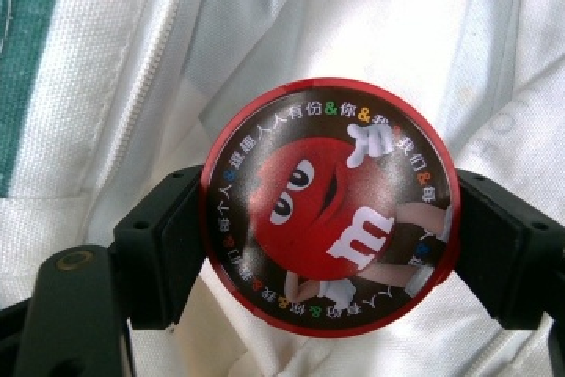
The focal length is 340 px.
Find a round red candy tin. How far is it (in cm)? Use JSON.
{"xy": [331, 192], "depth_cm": 7.5}
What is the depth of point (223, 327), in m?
0.157
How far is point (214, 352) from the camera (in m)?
0.161
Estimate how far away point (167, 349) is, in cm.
11.8
